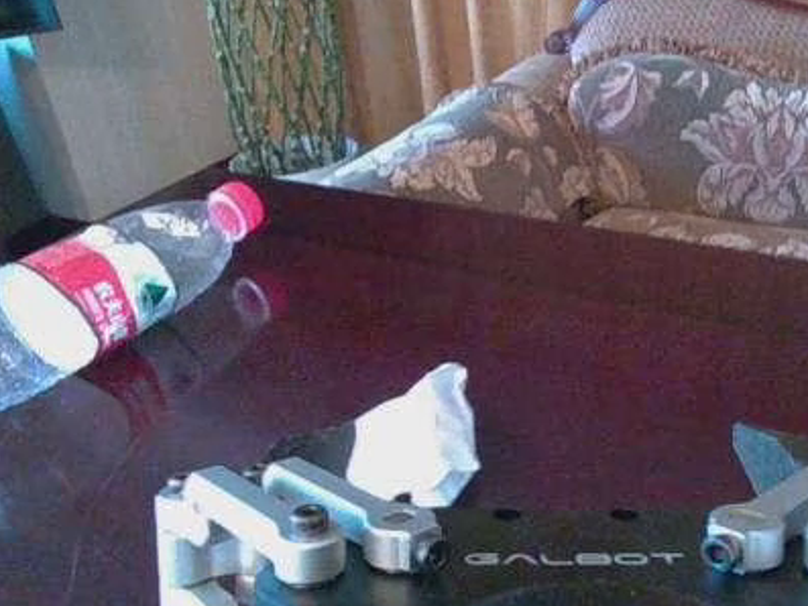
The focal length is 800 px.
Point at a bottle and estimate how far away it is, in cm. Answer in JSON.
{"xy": [51, 310], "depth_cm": 37.9}
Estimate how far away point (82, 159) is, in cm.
240.7
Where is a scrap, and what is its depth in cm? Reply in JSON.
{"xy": [416, 440], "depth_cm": 29.1}
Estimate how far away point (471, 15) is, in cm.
239.8
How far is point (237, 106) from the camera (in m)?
1.99
